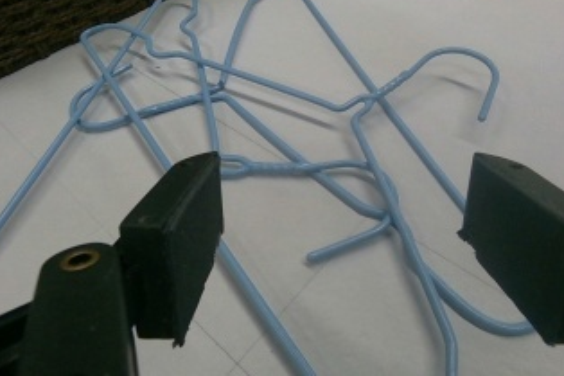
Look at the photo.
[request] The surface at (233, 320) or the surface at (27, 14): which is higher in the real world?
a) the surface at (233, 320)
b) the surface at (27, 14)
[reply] b) the surface at (27, 14)
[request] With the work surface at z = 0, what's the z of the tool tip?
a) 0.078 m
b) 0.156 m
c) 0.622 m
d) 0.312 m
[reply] a) 0.078 m
